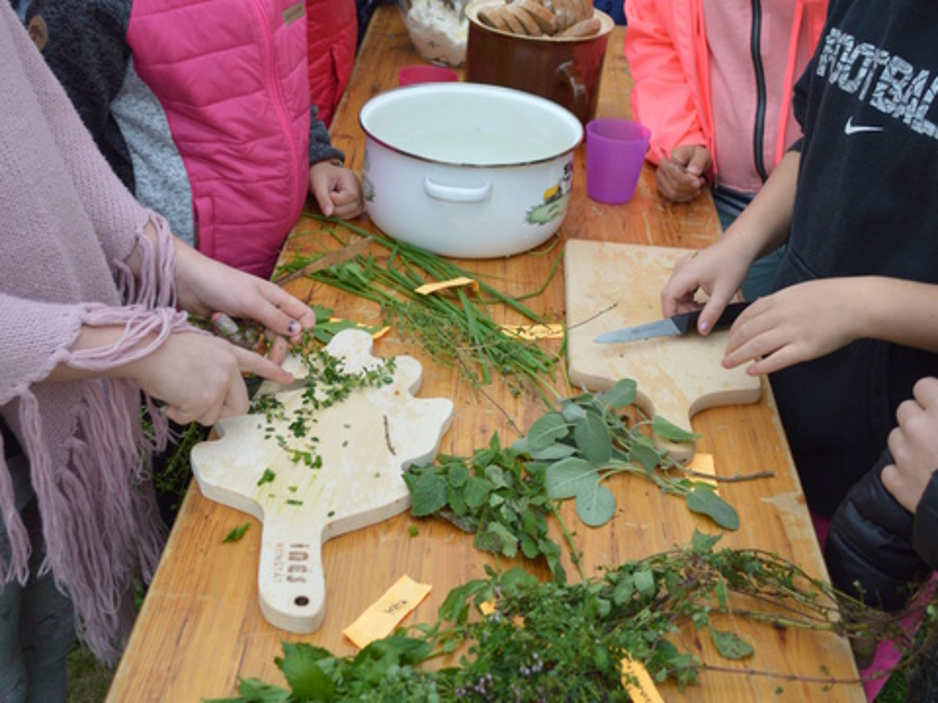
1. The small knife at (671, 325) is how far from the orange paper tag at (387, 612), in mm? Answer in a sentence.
Between the orange paper tag at (387, 612) and the small knife at (671, 325), the distance is 475mm.
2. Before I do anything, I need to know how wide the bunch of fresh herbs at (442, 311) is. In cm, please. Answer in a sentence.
A grasp on the bunch of fresh herbs at (442, 311) requires a jaw opening of about 10.0cm.
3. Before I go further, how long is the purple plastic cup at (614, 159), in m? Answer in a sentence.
The object referred to as the purple plastic cup at (614, 159) is roughly 0.113m long.
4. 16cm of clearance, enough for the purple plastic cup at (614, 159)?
yes
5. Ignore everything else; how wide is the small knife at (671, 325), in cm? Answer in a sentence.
Side to side, the width of the small knife at (671, 325) is about 1.9cm.
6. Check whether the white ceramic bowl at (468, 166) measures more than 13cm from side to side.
yes
